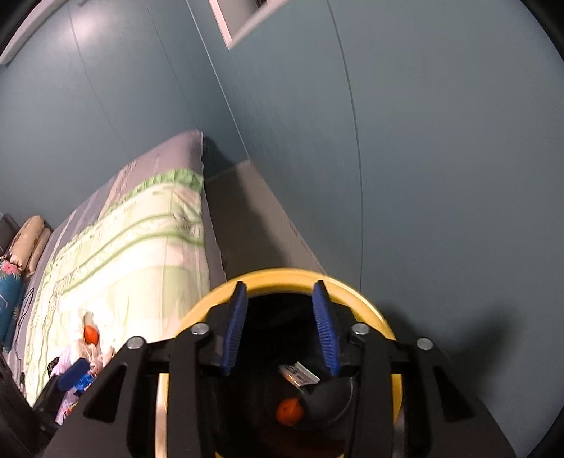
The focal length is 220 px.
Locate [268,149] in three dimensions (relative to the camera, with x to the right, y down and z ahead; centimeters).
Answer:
(-5.5, -31.8, 84.0)

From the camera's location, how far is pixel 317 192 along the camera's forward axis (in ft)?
1.707

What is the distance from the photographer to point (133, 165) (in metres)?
1.238

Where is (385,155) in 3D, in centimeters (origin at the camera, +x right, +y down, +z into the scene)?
(11.5, -8.1, 21.6)

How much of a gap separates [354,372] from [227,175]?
68.92 inches

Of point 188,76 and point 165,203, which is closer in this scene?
point 165,203

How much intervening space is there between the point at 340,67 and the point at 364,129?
8.1 cm

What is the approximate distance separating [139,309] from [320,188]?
17.57 inches

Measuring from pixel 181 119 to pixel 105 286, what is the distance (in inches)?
54.01

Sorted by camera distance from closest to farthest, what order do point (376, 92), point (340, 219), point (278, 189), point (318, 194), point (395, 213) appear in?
1. point (376, 92)
2. point (395, 213)
3. point (340, 219)
4. point (318, 194)
5. point (278, 189)

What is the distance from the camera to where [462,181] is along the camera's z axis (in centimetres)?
12.9

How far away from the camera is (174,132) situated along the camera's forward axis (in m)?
1.387

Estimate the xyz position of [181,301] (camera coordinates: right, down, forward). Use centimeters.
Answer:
(-17.7, 12.7, 34.6)

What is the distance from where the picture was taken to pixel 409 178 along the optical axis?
7.69 inches

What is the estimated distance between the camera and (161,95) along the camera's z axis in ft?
3.849

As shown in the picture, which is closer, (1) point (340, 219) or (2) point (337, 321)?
(2) point (337, 321)

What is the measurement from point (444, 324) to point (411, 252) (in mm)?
112

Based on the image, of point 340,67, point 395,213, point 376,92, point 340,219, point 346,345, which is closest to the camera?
point 346,345

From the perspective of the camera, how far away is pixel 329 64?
21.0 cm

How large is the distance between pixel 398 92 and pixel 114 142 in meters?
1.814

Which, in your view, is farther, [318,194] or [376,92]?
[318,194]

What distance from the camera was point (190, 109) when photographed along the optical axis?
4.356 ft

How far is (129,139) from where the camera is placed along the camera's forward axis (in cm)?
126.3
